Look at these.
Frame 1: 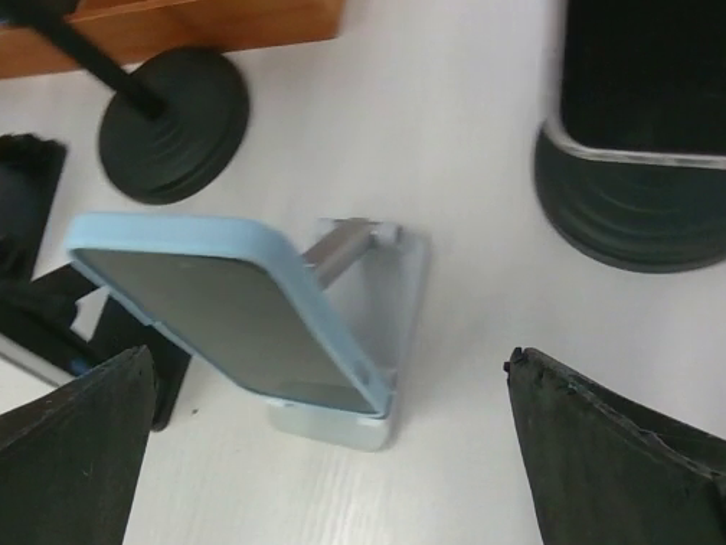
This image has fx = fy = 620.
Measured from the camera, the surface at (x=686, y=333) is 0.268 metres away.
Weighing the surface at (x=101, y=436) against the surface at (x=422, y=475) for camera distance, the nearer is the surface at (x=101, y=436).
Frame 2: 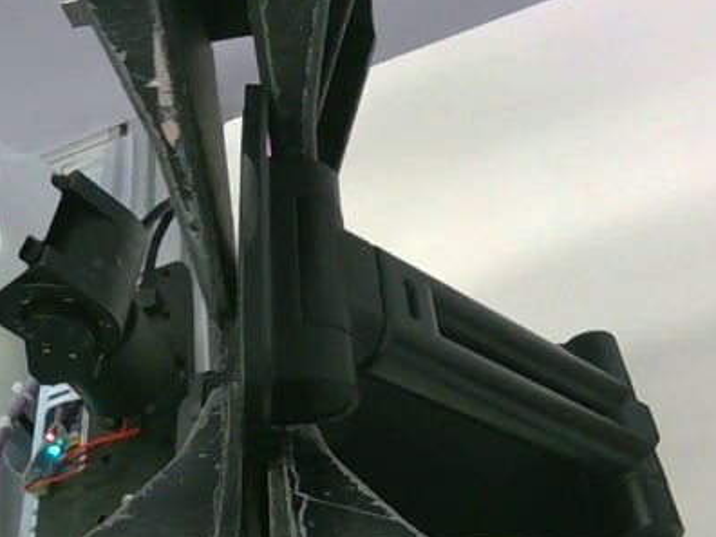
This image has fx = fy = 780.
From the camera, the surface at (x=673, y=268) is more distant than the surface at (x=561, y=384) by 0.282 metres.
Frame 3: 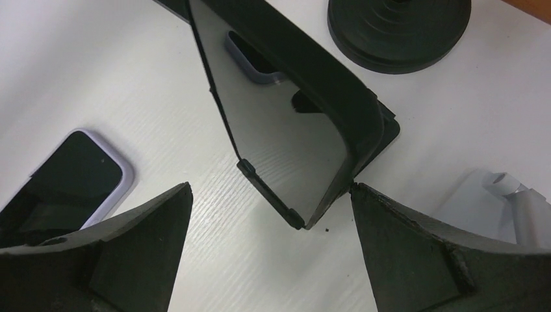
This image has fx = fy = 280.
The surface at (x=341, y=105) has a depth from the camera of 0.065 metres.
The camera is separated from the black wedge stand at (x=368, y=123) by 0.064 metres.
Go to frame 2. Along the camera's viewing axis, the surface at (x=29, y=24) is 0.623 metres out.
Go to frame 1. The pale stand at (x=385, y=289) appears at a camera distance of 0.311 metres.
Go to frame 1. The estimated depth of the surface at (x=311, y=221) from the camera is 0.351 metres.
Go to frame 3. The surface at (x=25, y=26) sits 0.286 metres from the camera.
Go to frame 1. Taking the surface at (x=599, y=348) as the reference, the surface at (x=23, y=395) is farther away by 0.101 metres.
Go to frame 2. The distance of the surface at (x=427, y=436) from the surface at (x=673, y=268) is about 0.331 metres.
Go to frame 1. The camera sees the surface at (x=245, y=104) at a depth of 0.389 metres.
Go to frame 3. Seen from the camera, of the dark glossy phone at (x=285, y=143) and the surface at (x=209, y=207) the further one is the surface at (x=209, y=207).
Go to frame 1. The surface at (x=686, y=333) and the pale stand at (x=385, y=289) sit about 0.134 metres from each other.
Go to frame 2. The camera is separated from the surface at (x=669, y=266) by 0.441 metres.
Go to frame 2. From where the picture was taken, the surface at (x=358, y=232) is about 0.526 metres away.
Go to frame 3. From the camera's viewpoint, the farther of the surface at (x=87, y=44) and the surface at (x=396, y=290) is the surface at (x=87, y=44).
